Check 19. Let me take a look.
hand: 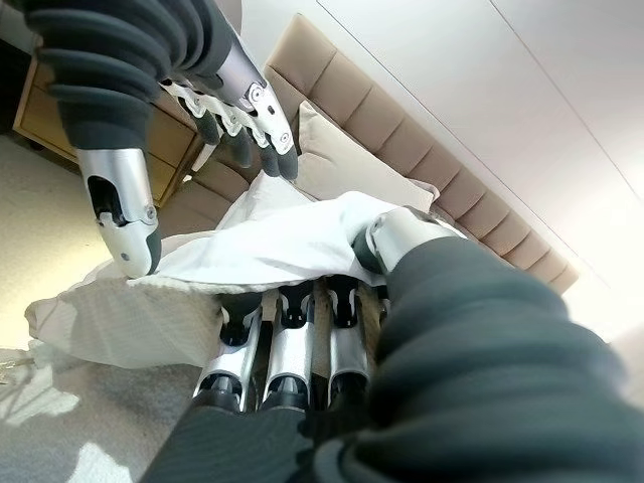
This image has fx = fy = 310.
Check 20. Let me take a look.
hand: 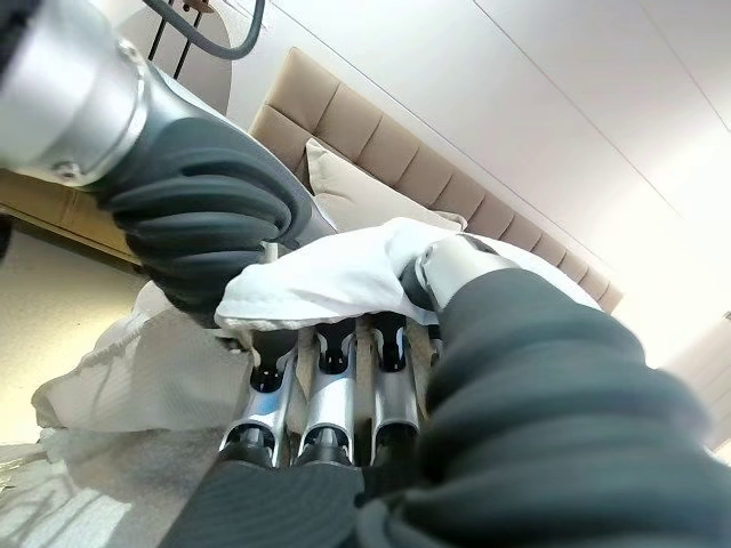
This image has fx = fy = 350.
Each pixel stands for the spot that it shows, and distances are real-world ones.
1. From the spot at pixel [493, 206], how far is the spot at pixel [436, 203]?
Around 0.27 metres.
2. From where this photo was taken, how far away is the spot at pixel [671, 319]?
About 2.16 metres.
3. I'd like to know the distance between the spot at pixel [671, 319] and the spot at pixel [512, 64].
1.83 metres or so.
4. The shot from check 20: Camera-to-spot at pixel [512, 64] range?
It's about 1.36 metres away.
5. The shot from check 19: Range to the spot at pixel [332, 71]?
The spot at pixel [332, 71] sits about 1.17 metres away.
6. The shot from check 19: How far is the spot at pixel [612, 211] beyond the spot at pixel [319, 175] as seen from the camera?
About 0.61 metres.
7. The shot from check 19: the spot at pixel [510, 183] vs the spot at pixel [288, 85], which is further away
The spot at pixel [510, 183] sits farther back.
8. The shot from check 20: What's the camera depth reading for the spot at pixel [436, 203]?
Its depth is about 1.43 metres.
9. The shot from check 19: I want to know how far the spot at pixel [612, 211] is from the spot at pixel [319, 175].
It comes to 1.65 metres.
